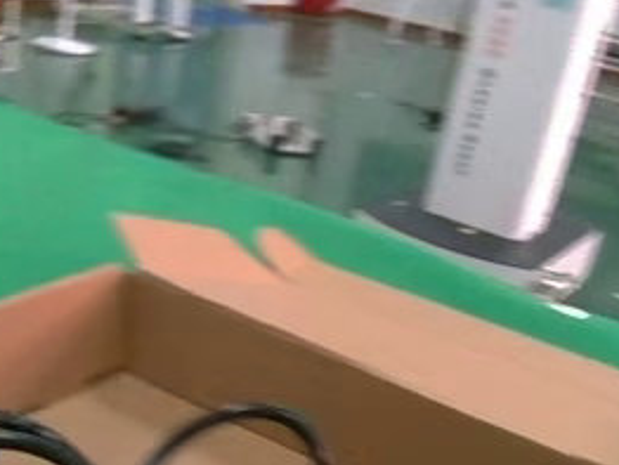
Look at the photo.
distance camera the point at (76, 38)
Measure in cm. 560 centimetres
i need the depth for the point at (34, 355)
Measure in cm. 39 centimetres
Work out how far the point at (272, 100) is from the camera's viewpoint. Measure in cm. 502 centimetres
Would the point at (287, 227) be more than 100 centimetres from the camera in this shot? no
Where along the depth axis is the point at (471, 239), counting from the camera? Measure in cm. 243 centimetres
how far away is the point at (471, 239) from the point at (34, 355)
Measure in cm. 211 centimetres
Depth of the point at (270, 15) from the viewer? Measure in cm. 704 centimetres
